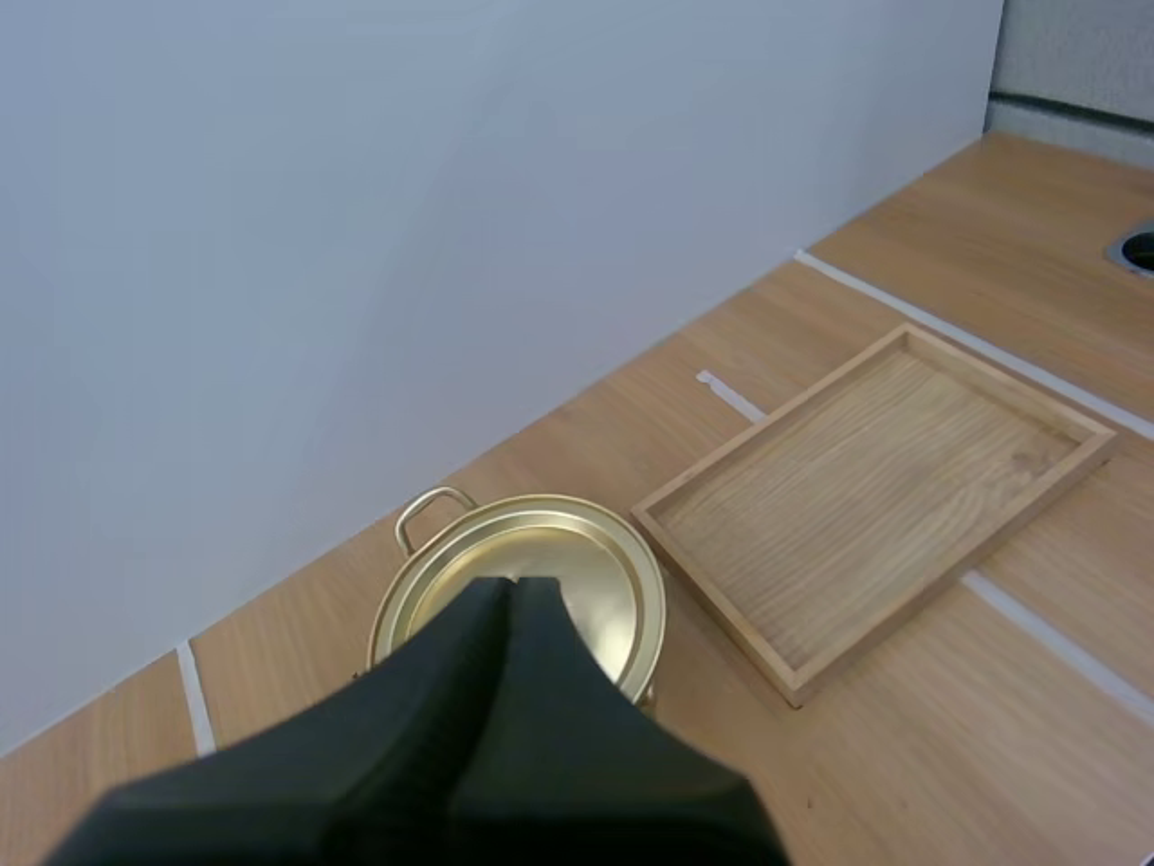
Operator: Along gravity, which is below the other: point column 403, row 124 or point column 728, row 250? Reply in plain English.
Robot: It's point column 728, row 250.
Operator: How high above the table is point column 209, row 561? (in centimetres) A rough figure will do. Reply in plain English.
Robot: It's 5 centimetres up.
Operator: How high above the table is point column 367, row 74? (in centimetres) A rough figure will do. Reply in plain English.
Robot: Its height is 29 centimetres.
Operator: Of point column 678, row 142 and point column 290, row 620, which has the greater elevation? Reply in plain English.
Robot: Point column 678, row 142 is higher.
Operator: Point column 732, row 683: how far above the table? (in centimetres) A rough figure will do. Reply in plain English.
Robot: It's 0 centimetres up.
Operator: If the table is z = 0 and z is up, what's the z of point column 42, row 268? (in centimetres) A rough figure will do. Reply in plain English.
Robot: Its height is 28 centimetres.
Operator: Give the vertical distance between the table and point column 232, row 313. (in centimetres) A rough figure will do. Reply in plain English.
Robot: It's 21 centimetres up.
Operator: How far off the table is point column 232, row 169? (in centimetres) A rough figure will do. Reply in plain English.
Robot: It's 28 centimetres up.
